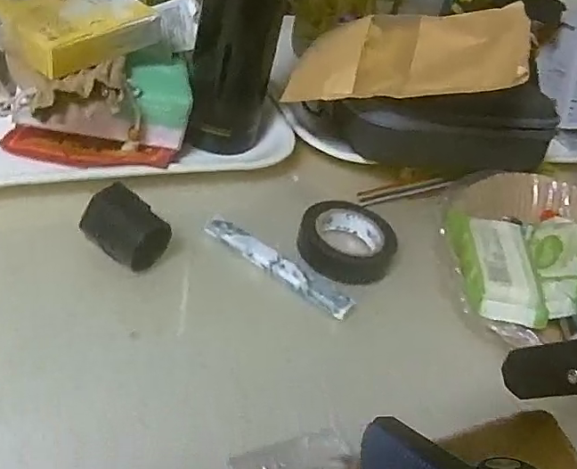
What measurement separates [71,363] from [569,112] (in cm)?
59.0

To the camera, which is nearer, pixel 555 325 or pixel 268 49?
pixel 555 325

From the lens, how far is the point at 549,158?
25.35 inches

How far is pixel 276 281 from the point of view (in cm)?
44.0

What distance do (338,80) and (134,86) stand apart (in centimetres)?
15.6

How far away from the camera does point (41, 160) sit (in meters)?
0.474

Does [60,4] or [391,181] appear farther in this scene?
[391,181]

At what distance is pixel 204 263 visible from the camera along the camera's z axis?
436 mm

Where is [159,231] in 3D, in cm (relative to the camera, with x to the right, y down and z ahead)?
(-7.9, -0.2, 40.4)

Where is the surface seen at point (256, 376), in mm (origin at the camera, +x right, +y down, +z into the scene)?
(-17, 81, 376)

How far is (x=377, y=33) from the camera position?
0.526m

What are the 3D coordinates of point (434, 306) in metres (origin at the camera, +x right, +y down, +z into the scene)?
(0.104, 0.049, 0.457)

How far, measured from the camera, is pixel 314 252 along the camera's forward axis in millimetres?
454

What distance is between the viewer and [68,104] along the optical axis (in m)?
0.438

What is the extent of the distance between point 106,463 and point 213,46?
12.35 inches

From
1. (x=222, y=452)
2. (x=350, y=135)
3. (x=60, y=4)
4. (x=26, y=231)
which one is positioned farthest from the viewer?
(x=350, y=135)

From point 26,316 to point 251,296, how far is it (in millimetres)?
143

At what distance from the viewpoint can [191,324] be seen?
394mm

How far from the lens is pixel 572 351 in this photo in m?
0.212

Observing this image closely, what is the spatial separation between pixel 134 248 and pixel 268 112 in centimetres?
23.1

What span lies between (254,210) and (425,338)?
157 mm

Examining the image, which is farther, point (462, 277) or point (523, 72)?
point (462, 277)

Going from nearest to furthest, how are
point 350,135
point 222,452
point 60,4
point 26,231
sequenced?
point 222,452 < point 26,231 < point 60,4 < point 350,135
